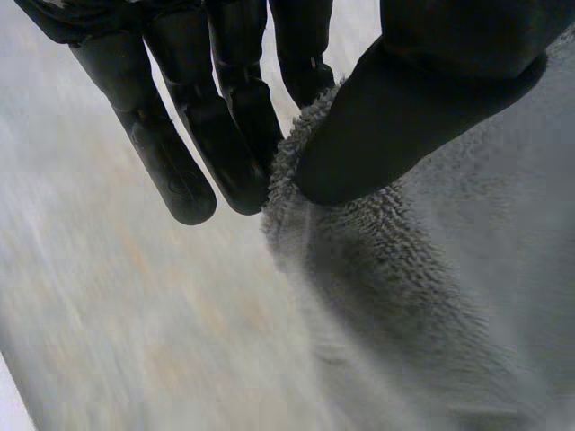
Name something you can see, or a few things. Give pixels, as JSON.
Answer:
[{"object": "fluffy grey towel", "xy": [430, 297]}]

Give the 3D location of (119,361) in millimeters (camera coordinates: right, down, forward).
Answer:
(-243, 205, 502)

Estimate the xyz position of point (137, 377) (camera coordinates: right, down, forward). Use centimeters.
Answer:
(-21.4, 22.6, 49.5)

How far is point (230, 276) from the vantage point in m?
0.54

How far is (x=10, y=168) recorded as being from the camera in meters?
0.58

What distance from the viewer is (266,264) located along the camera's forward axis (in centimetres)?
54.8

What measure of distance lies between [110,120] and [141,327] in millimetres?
356

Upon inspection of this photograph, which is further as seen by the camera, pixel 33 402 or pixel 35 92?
pixel 35 92

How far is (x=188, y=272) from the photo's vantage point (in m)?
0.54

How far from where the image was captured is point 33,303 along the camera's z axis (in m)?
0.52

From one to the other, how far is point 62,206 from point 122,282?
16.5 centimetres

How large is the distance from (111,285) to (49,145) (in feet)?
0.90

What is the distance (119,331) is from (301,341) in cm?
26.6

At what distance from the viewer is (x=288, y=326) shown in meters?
0.52

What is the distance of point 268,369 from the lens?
0.50m

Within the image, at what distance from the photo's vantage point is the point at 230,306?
52.7 cm

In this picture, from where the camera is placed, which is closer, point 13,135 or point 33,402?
point 33,402
